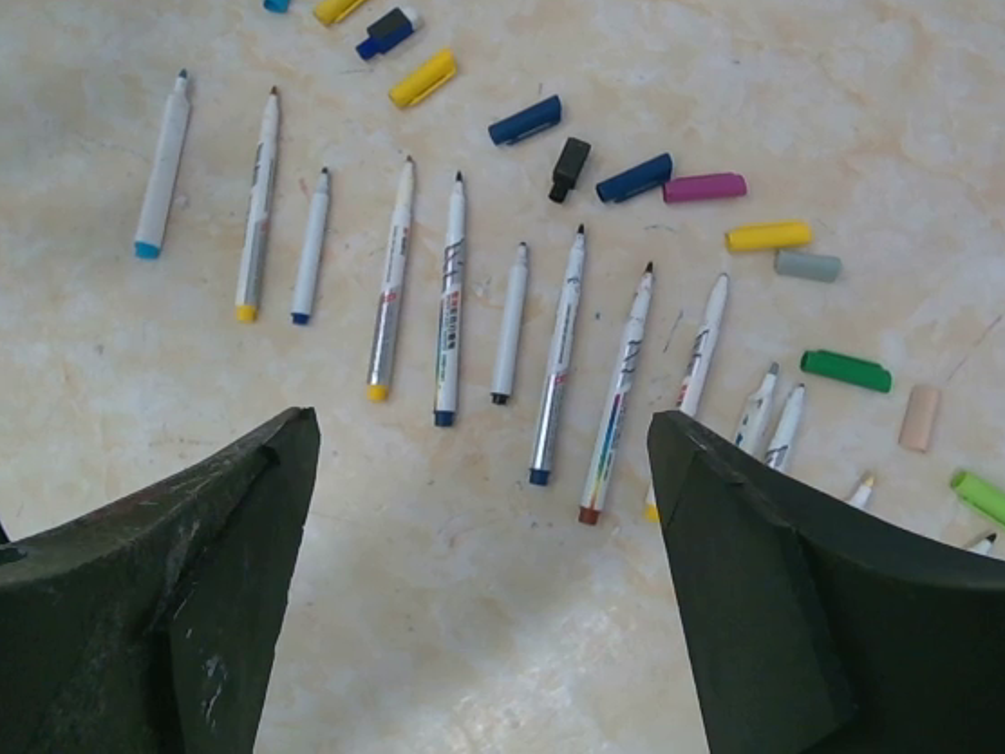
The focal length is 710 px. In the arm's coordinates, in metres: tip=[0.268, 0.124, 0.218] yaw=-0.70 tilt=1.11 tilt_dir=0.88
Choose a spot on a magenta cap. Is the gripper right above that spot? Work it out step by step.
Magenta cap: at (718, 185)
Going straight down, the gripper lands at: (497, 467)
Offset right in the picture ~ 0.114 m
Offset up in the picture ~ 0.144 m
Picture right, in the arm's axes = (cos(yaw), sin(yaw)) = (cos(-0.70), sin(-0.70)) = (0.765, -0.644)
Picture up, in the arm's axes = (-sin(yaw), cos(yaw)) = (0.644, 0.765)
Move = offset right * picture right + offset up * picture up = 0.114 * (0.765, -0.644) + 0.144 * (0.644, 0.765) = (0.180, 0.037) m
Target = tip + move = (0.268, 0.124) + (0.180, 0.037) = (0.448, 0.161) m
Length of the move = sqrt(0.180**2 + 0.037**2) = 0.184 m
Lined up (within 0.02 m)? 0.184 >= 0.02, so no
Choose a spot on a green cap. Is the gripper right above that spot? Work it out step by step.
Green cap: at (984, 496)
Going straight down, the gripper lands at: (497, 467)
Offset right in the picture ~ 0.231 m
Offset up in the picture ~ -0.013 m
Picture right, in the arm's axes = (cos(yaw), sin(yaw)) = (cos(-0.70), sin(-0.70)) = (0.765, -0.644)
Picture up, in the arm's axes = (-sin(yaw), cos(yaw)) = (0.644, 0.765)
Move = offset right * picture right + offset up * picture up = 0.231 * (0.765, -0.644) + (-0.013) * (0.644, 0.765) = (0.168, -0.159) m
Target = tip + move = (0.268, 0.124) + (0.168, -0.159) = (0.436, -0.035) m
Length of the move = sqrt(0.168**2 + (-0.159)**2) = 0.231 m
Lined up (within 0.02 m)? 0.231 >= 0.02, so no
